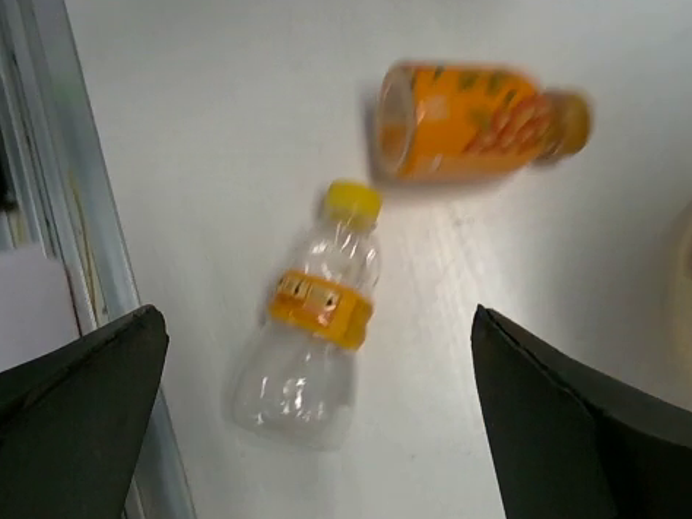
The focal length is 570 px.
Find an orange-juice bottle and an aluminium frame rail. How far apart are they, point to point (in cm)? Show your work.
Orange-juice bottle: pixel (466, 122), depth ≈ 28.7 cm
Aluminium frame rail: pixel (81, 263), depth ≈ 34.6 cm
Gap in the image plane ≈ 23.2 cm
Depth gap = 34.6 − 28.7 = 5.9 cm
Total distance = √(gap in the image plane² + depth gap²) = √(23.2² + 5.9²) = 23.9 cm
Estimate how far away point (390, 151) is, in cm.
31.7
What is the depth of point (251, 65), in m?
0.358
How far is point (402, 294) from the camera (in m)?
0.347
